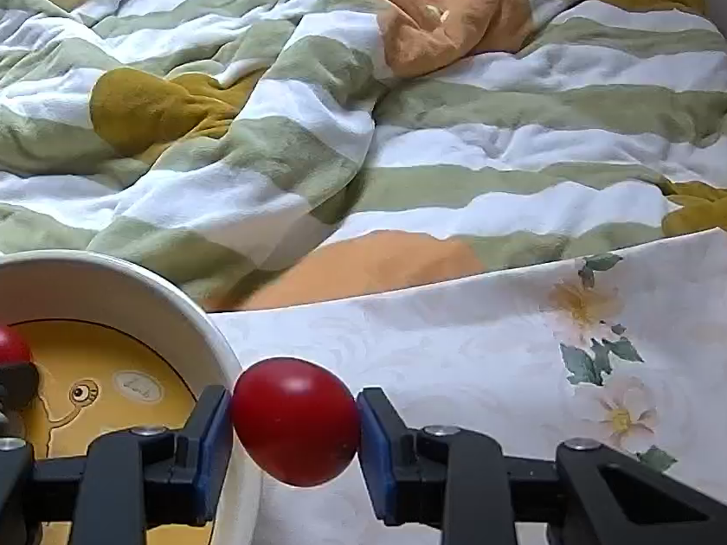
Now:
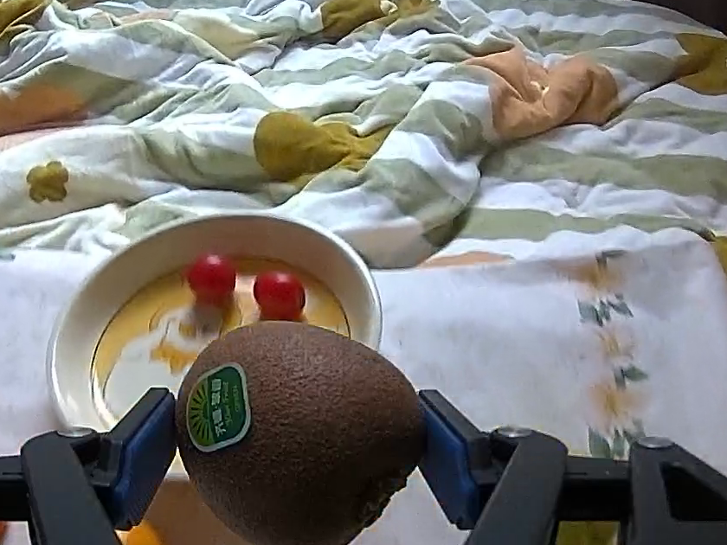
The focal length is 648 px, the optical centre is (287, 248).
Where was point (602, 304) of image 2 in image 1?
[596, 346]
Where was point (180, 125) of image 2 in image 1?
[5, 98]
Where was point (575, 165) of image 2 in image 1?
[491, 104]
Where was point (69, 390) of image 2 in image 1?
out of view
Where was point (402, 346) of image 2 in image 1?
hidden
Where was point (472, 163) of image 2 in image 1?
[363, 112]
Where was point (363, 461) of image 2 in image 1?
moved
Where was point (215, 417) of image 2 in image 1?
moved
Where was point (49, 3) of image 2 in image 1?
out of view
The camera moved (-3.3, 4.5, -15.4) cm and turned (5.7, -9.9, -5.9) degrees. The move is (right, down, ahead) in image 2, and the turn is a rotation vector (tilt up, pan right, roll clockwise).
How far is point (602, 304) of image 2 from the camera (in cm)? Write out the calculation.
In image 1: (596, 346)
Lens distortion: too large to triangulate
Estimated depth ~ 37.2 cm
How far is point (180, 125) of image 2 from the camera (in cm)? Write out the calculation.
In image 1: (5, 98)
Lens distortion: too large to triangulate
Estimated depth ~ 87.5 cm
